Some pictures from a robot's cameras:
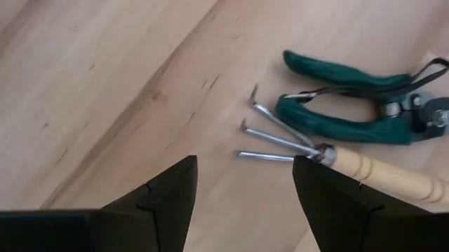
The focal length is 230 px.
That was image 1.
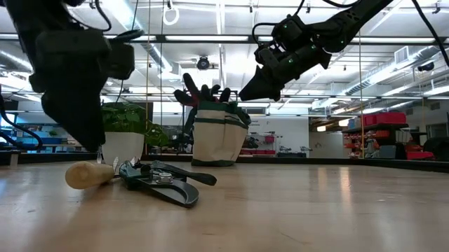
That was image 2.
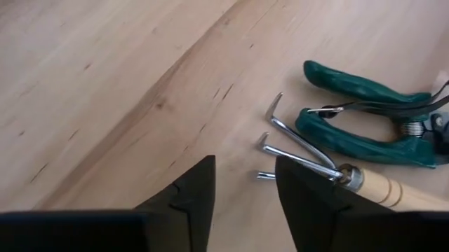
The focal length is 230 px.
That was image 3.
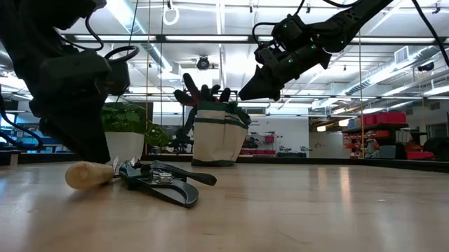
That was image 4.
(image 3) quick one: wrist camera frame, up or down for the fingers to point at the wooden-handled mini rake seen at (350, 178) To face the wooden-handled mini rake seen at (350, 178) head-on, the arm should shift in its camera frame down.
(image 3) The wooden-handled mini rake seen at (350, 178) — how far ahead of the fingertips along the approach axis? Depth-wise, along the approach, the wooden-handled mini rake seen at (350, 178) lies in front of the fingers by 0.014 m.
